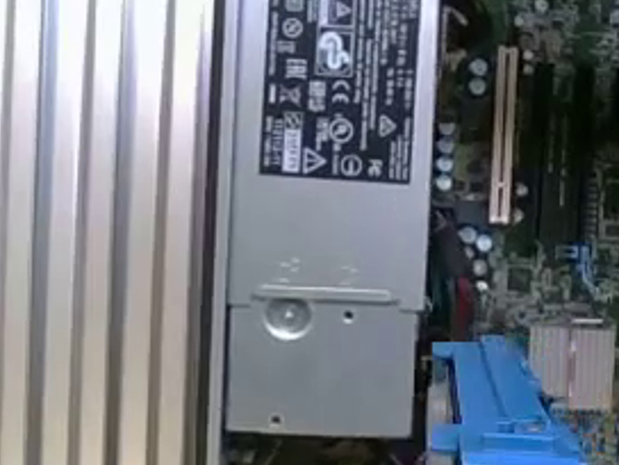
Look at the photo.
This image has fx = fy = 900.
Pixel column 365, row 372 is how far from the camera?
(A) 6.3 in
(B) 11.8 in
(B) 11.8 in

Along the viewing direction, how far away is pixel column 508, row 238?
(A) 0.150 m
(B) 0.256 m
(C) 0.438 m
(C) 0.438 m

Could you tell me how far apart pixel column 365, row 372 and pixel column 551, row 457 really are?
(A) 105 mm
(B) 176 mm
(B) 176 mm

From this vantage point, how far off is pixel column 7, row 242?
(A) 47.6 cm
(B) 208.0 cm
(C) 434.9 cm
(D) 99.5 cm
(A) 47.6 cm

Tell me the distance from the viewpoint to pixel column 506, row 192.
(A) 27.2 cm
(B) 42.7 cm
(B) 42.7 cm

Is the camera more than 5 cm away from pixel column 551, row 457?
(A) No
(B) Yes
(B) Yes

